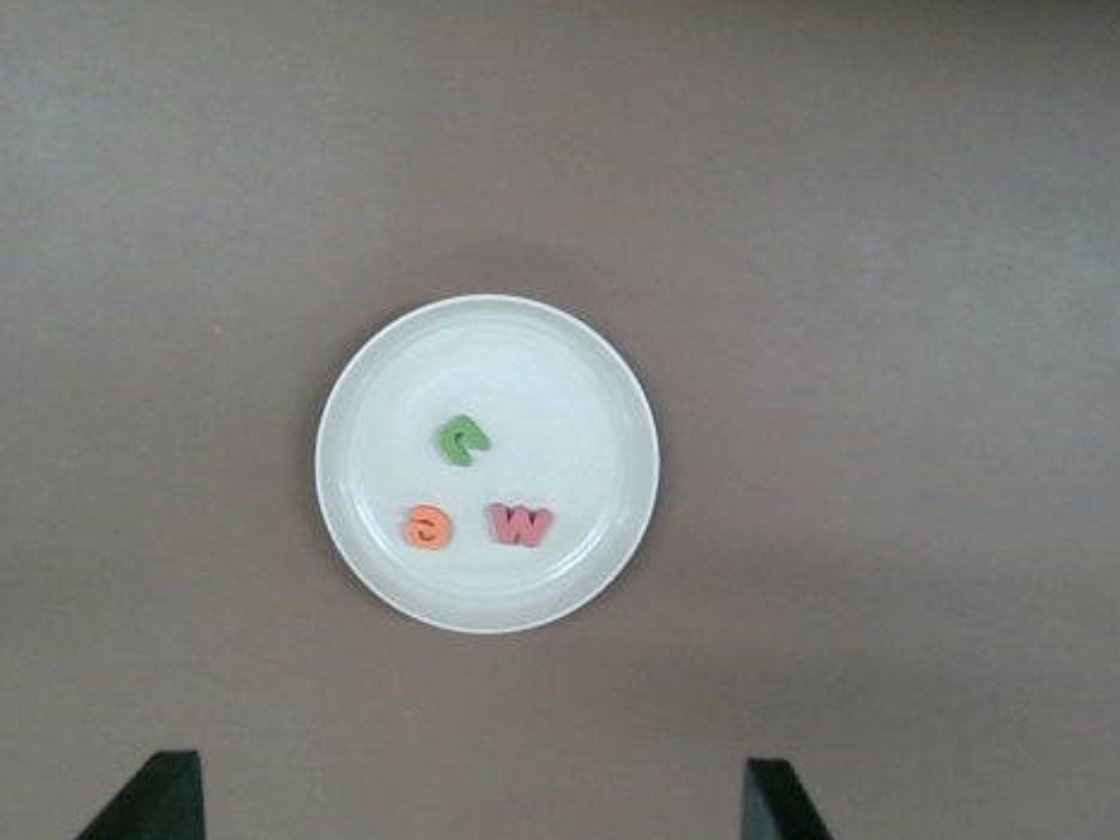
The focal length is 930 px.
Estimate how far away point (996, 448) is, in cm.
58.3
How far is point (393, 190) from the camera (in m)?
0.535
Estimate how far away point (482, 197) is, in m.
0.540
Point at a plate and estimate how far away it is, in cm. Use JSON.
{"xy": [484, 463], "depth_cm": 55.3}
